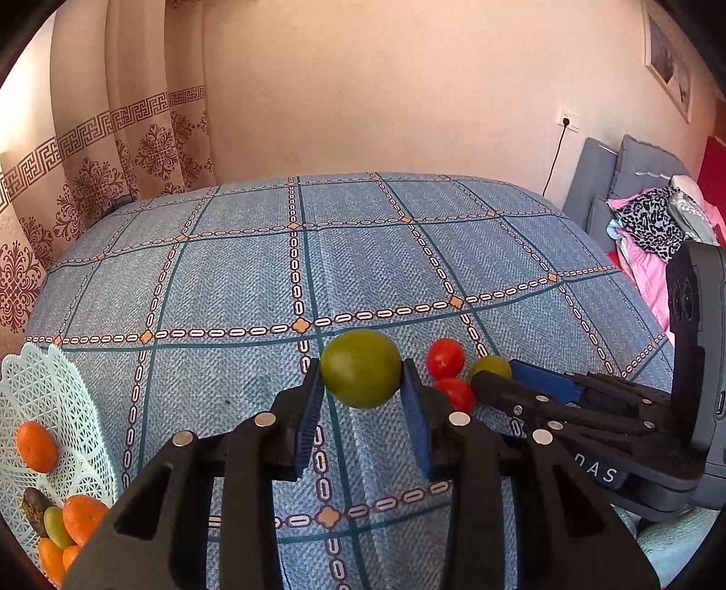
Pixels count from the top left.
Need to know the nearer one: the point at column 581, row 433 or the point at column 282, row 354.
The point at column 581, row 433.
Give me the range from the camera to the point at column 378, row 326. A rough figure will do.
20 cm.
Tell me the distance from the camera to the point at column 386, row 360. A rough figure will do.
11 cm.
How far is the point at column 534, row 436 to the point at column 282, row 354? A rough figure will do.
15 cm.
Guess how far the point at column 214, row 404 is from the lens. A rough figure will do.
15 cm.
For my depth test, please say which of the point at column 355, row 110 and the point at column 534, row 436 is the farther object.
The point at column 355, row 110.
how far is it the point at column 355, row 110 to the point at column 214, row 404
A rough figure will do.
97 cm.
